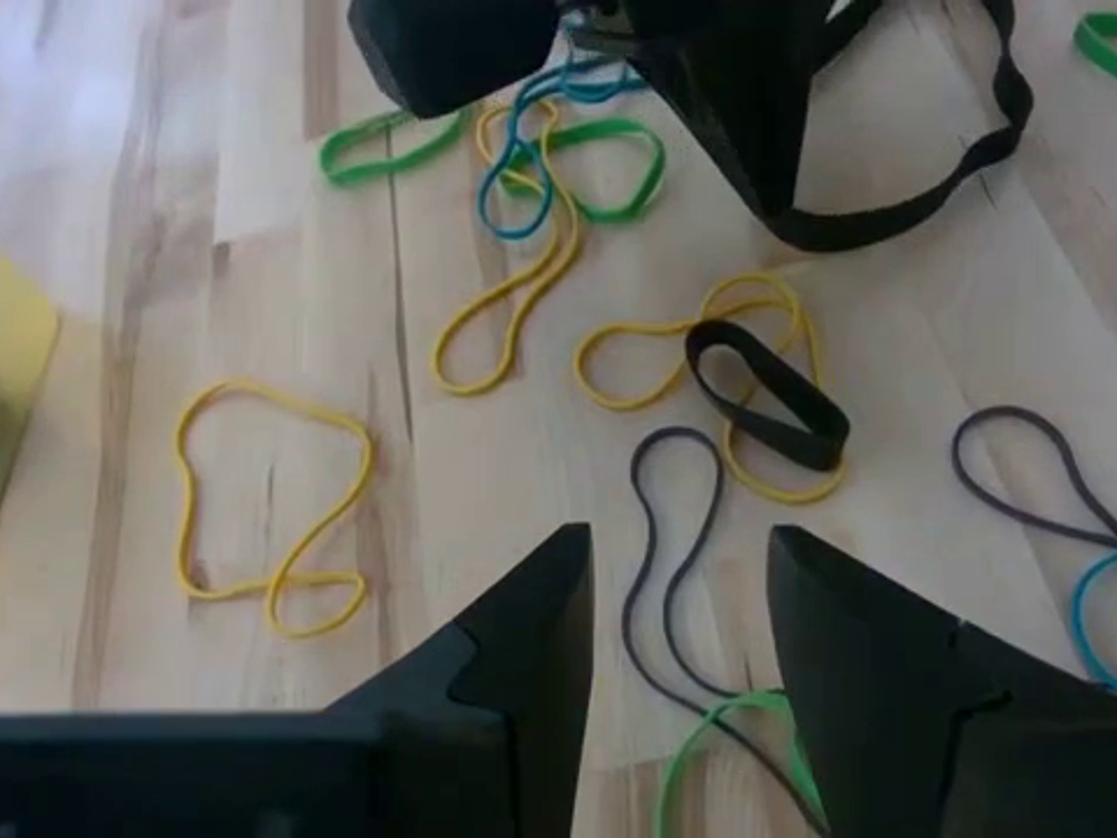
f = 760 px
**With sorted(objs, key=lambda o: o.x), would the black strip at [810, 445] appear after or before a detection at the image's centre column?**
after

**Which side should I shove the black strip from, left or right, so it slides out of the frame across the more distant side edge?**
right

